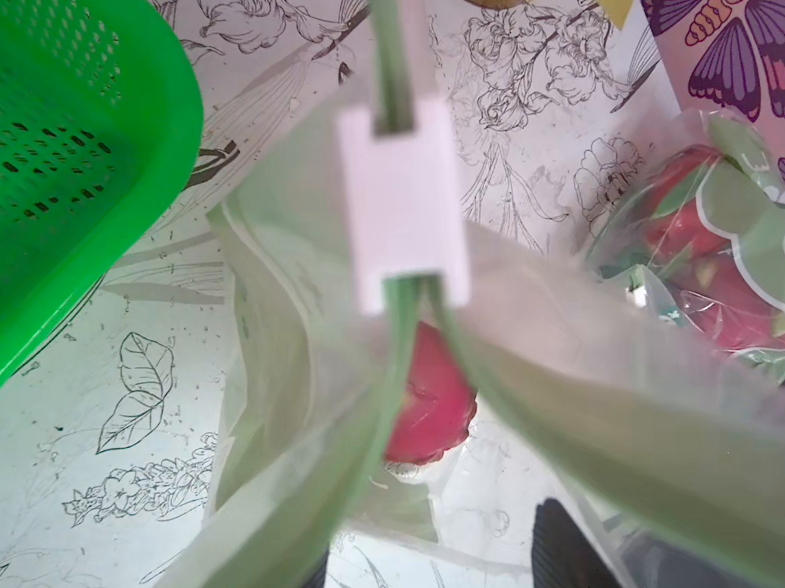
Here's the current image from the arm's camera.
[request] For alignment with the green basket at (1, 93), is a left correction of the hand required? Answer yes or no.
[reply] yes
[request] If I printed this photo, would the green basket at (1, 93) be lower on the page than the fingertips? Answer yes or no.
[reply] no
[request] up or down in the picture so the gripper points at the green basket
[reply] up
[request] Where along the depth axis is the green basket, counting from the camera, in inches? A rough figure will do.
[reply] 10 in
